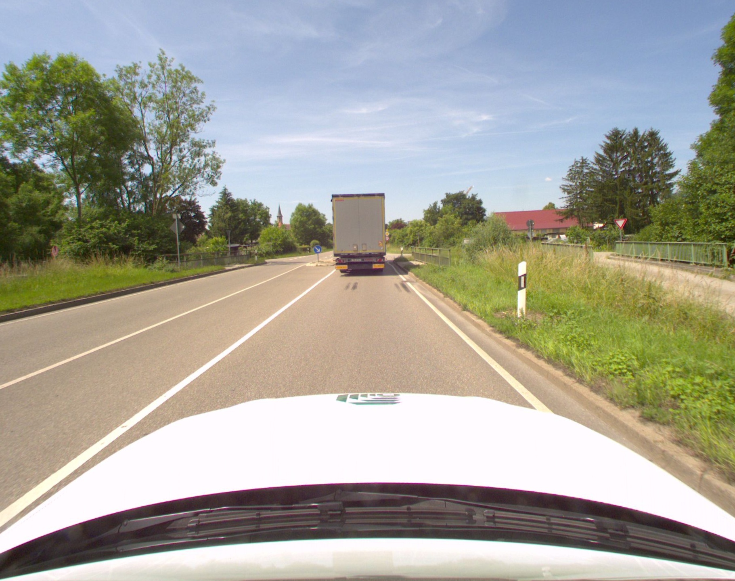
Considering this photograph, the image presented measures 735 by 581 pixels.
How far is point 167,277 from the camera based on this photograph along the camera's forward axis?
17.1 meters

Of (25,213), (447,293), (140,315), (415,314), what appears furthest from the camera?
(25,213)

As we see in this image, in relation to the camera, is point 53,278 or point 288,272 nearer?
point 53,278

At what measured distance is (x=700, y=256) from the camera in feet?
56.7

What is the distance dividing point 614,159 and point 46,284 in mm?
88576

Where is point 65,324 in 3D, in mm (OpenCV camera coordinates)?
(-6519, 687, 8502)

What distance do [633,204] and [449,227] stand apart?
45.8m

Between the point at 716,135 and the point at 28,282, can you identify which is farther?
the point at 716,135

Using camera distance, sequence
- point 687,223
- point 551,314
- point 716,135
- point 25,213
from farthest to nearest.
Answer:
1. point 25,213
2. point 687,223
3. point 716,135
4. point 551,314

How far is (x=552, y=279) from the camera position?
1051 cm

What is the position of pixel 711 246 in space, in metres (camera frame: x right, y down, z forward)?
(14.15, -1.83, 16.21)

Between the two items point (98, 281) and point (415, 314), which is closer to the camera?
point (415, 314)

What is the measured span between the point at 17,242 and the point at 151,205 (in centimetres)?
2116

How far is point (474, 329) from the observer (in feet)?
23.5

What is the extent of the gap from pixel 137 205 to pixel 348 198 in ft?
90.6

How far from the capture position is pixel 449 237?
55410mm

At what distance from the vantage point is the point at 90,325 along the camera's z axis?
818 cm

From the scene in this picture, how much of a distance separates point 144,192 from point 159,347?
3010cm

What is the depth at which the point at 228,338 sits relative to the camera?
6.70 meters

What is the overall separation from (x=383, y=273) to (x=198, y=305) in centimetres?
1102

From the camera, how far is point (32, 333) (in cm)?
745

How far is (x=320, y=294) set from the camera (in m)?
12.4

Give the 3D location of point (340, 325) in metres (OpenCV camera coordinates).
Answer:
(-0.54, 0.63, 7.65)
